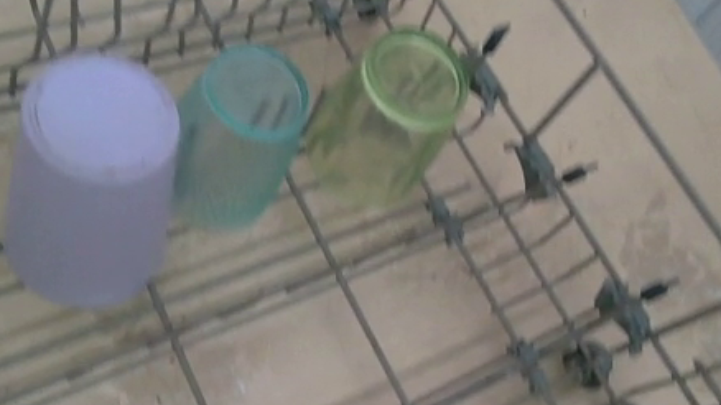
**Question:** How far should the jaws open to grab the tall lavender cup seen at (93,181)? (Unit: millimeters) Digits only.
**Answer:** 67

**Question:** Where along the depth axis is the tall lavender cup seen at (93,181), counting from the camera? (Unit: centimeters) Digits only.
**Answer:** 24.8

